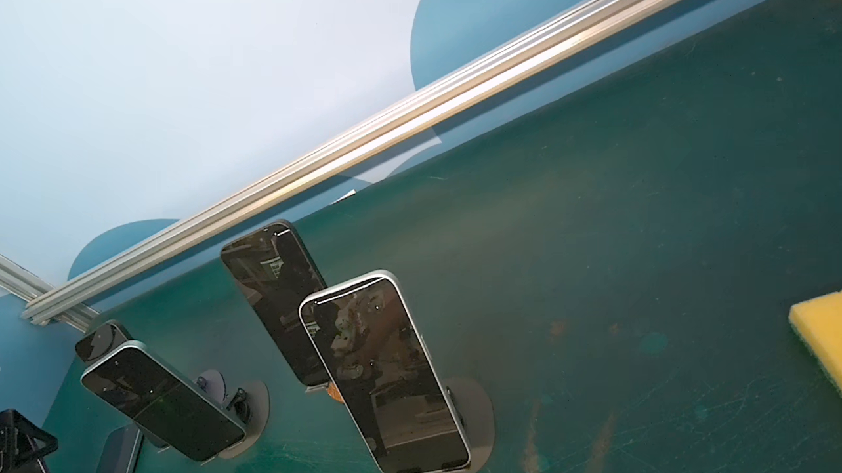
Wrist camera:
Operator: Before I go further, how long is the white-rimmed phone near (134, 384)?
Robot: about 14.4 centimetres
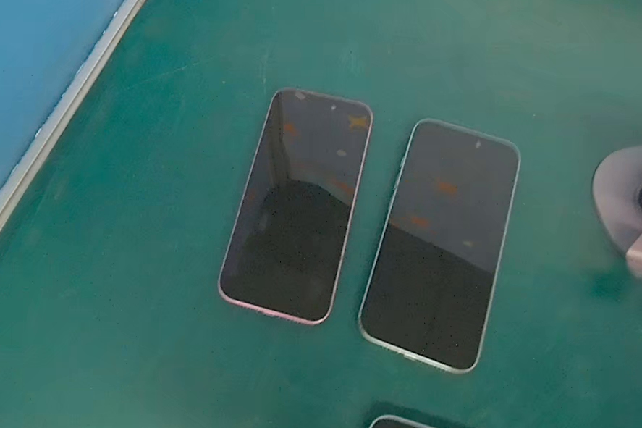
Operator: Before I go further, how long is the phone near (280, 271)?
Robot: about 14.9 centimetres
